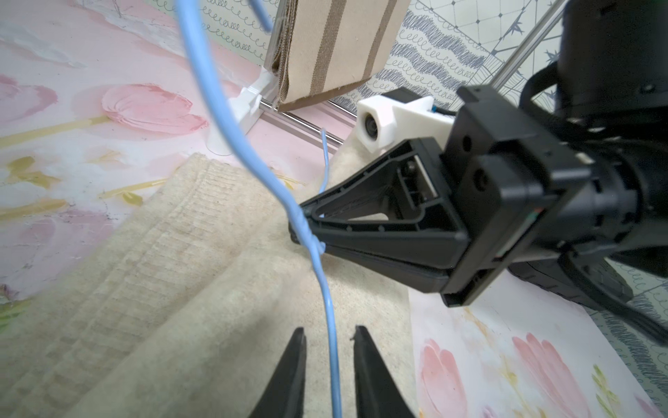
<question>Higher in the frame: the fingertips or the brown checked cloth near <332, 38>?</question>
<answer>The brown checked cloth near <332, 38>.</answer>
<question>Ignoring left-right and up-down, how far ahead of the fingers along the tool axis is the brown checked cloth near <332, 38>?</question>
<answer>0.335 m.</answer>
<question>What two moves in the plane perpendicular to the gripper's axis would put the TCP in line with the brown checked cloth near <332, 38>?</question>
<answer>Right by 0.005 m, up by 0.135 m.</answer>
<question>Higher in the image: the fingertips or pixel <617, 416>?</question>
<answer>The fingertips.</answer>
